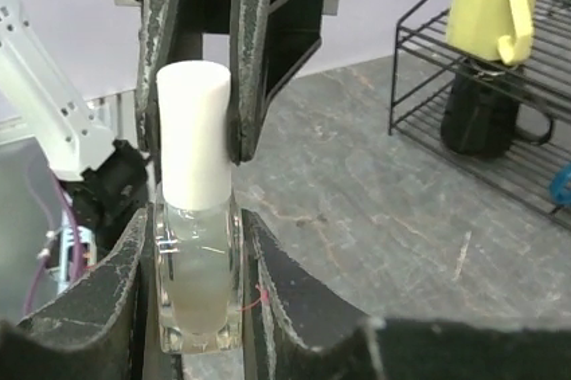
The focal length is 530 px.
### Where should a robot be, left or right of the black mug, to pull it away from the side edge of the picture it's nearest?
left

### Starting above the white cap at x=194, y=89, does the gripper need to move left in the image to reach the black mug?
no

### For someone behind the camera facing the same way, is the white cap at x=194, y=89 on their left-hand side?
yes

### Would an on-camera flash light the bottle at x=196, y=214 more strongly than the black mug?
yes

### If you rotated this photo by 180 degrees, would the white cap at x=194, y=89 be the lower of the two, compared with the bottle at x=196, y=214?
yes

